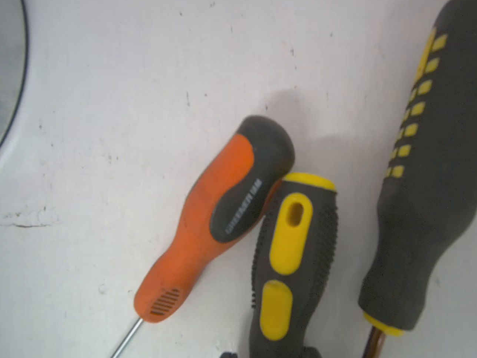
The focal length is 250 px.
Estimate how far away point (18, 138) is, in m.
0.131
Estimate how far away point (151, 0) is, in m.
0.115
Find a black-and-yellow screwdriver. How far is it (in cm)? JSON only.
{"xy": [299, 223], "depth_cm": 7.3}
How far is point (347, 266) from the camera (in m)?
0.093
